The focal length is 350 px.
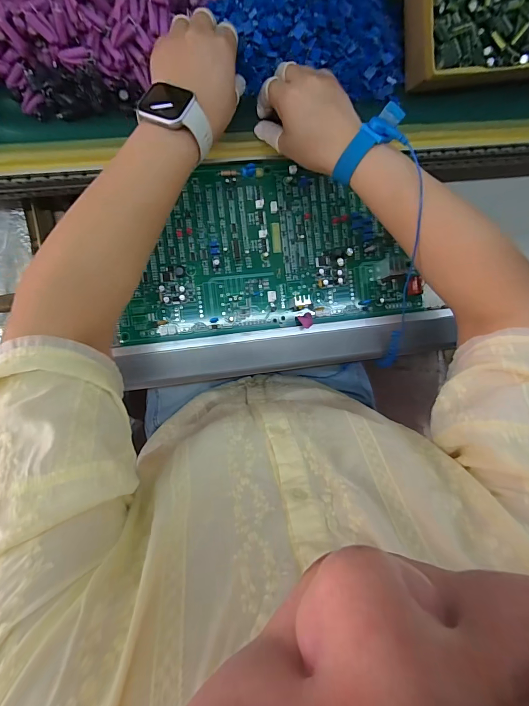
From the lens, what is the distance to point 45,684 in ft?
0.505

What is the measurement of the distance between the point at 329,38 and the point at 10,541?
20.30 inches

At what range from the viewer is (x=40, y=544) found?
187 millimetres

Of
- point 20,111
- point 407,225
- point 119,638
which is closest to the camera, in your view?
point 119,638

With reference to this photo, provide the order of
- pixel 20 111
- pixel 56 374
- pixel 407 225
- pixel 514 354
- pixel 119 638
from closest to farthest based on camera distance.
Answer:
pixel 119 638 < pixel 56 374 < pixel 514 354 < pixel 407 225 < pixel 20 111

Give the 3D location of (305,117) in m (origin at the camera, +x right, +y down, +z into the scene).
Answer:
(0.038, -0.218, 0.320)

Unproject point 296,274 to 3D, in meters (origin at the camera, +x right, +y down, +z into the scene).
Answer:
(0.038, -0.092, 0.406)

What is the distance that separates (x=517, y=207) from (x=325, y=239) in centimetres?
63.6

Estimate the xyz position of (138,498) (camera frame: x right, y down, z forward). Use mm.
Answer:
(-99, 114, 272)

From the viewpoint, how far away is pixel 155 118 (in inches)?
10.86

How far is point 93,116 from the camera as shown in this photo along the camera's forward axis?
1.179 ft

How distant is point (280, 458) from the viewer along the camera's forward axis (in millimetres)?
291

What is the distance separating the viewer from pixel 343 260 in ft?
1.278

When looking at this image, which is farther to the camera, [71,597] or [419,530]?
[419,530]

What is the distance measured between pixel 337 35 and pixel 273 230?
210 mm

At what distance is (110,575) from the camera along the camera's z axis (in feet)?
0.627

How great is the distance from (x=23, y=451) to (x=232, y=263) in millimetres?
270

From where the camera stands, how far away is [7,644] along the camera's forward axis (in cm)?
16.2

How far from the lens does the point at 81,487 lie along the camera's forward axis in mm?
203

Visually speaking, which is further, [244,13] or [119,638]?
[244,13]

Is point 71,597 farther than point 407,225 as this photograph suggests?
No

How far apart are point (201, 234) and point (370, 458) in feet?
0.958

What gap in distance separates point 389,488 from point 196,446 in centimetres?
15.8
